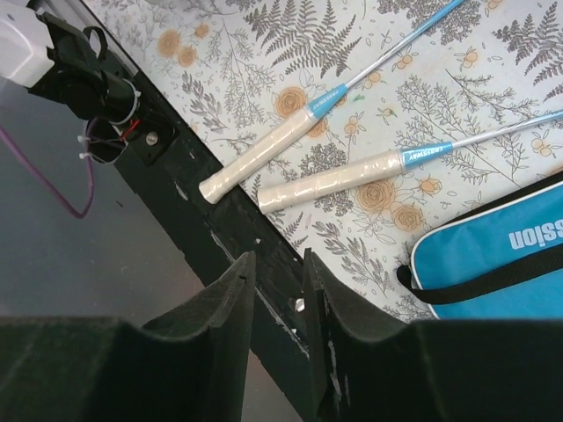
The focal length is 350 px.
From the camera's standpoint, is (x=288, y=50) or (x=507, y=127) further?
(x=288, y=50)

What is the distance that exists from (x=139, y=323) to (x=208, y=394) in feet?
1.567

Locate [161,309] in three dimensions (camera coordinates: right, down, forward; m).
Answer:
(-0.164, 0.130, 0.470)

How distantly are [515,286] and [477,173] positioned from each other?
10.9 centimetres

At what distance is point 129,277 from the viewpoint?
0.494 meters

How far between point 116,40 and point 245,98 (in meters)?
0.259

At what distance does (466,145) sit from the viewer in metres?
0.338

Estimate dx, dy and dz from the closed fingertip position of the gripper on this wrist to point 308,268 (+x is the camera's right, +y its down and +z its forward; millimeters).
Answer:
(11, 0, -25)

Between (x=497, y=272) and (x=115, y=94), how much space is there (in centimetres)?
47.6

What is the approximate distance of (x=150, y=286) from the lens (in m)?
0.479

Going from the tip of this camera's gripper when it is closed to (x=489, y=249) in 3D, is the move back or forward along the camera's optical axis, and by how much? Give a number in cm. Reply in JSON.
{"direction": "forward", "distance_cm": 15.8}

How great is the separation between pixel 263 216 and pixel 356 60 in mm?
208

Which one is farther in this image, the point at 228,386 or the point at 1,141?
the point at 1,141

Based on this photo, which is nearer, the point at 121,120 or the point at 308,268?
the point at 308,268

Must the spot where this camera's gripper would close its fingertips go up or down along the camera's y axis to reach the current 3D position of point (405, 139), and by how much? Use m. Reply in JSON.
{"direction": "up", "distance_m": 0.098}

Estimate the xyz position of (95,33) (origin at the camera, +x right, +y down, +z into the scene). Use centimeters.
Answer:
(-28.4, -27.6, 52.0)

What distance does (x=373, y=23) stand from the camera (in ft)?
1.238

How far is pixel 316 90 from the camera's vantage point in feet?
1.309

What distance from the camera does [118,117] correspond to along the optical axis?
0.469m

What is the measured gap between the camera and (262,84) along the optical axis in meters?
0.425

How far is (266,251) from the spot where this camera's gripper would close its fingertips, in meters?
0.269

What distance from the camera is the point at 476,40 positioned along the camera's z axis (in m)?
0.338

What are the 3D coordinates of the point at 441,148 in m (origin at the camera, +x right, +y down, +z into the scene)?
(0.154, -0.065, 0.333)

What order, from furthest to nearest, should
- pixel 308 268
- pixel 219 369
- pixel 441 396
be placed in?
1. pixel 308 268
2. pixel 219 369
3. pixel 441 396

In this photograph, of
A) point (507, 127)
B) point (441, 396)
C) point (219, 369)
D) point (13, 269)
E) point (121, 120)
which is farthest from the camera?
point (13, 269)

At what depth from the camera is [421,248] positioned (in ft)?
1.078

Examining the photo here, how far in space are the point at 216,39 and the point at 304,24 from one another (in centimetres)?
12.2
